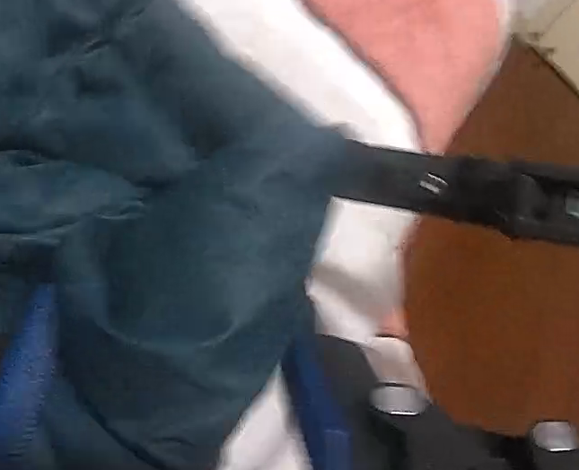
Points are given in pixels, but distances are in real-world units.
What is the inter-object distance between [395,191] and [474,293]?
120.4cm

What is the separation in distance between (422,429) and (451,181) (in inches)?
3.61

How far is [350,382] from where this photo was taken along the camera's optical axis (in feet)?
0.30

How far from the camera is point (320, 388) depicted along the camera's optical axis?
91mm

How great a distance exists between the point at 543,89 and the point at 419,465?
1.95 metres

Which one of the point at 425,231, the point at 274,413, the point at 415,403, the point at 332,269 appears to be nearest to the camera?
the point at 415,403

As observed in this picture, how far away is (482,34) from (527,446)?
1.801ft

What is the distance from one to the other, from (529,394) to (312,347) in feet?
4.37

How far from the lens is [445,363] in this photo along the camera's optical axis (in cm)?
116.1

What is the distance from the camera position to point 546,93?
1737 mm

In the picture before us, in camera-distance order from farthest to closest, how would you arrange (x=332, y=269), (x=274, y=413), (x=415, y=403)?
(x=332, y=269), (x=274, y=413), (x=415, y=403)

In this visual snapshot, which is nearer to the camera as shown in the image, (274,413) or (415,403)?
(415,403)

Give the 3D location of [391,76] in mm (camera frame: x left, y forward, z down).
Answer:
(-78, 394, -113)

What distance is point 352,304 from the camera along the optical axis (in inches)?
10.75

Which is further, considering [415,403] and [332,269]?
[332,269]

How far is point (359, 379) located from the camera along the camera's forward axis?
0.306 feet

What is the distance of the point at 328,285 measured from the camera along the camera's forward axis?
27.1cm

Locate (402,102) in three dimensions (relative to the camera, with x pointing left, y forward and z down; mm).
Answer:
(-83, 385, -91)

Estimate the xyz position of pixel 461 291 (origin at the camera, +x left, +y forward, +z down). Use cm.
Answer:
(-41.0, 126.6, 14.0)

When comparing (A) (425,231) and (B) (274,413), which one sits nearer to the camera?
(B) (274,413)

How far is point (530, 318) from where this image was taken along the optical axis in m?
1.34

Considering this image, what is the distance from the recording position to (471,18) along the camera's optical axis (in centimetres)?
52.9
